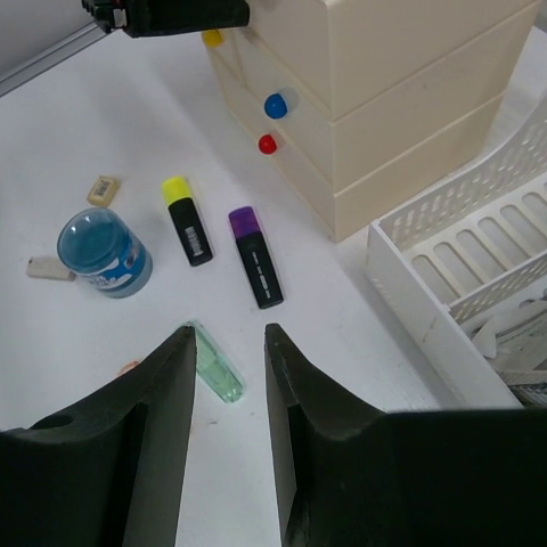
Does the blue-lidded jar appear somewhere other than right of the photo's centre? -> yes
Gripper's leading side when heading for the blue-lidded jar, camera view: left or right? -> left
